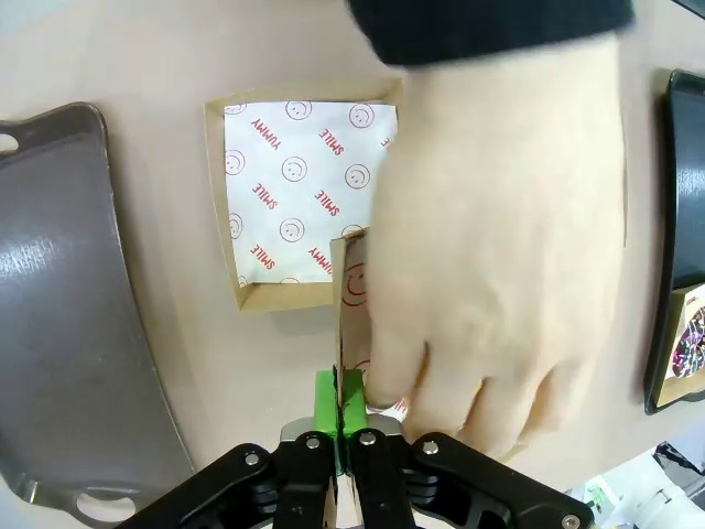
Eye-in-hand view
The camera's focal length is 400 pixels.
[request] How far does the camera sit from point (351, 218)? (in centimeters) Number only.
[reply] 28.7
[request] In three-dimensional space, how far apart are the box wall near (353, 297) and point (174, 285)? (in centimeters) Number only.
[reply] 20.0
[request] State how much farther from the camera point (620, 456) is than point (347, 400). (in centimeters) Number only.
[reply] 28.0
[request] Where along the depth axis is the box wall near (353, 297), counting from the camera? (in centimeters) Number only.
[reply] 13.9
